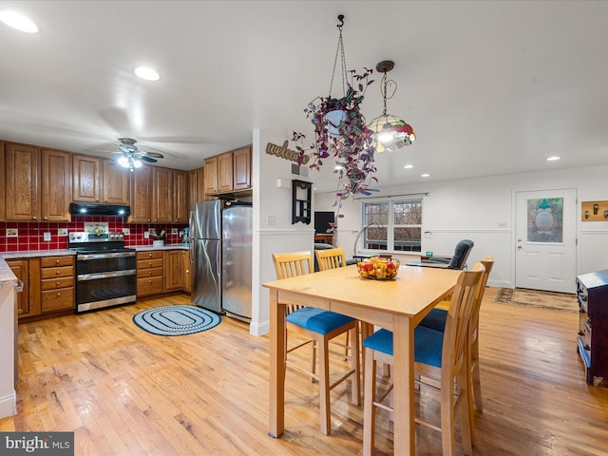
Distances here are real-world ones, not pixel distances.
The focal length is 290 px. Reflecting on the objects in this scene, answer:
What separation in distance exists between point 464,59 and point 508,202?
4.64 m

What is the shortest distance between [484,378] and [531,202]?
4.37 metres

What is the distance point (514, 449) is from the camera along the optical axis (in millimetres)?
1558

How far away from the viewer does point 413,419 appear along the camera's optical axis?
4.05 feet

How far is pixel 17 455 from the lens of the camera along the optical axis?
1.51m

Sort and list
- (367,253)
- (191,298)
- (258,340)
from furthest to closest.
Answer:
(367,253)
(191,298)
(258,340)

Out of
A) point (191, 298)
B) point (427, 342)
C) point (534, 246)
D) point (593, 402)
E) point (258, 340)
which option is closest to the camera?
point (427, 342)

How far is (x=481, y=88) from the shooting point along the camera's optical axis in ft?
7.32

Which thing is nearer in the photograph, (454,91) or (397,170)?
(454,91)

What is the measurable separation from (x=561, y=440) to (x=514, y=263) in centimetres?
458

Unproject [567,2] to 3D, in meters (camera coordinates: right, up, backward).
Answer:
(1.25, 1.07, -1.36)

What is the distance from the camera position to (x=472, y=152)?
402cm

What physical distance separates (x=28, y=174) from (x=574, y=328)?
695 cm

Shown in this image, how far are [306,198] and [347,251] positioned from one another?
4218 millimetres

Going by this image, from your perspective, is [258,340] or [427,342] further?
[258,340]

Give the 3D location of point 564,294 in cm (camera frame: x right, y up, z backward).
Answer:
(447, -115, -491)

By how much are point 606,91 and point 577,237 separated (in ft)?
12.1

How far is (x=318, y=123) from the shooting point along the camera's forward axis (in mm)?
1671

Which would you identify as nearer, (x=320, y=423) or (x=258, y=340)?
(x=320, y=423)

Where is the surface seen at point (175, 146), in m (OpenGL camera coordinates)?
(-1.74, 1.10, -3.86)

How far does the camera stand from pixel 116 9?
1.42m

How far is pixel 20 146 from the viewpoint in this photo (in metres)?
3.60

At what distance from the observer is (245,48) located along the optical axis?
5.74ft
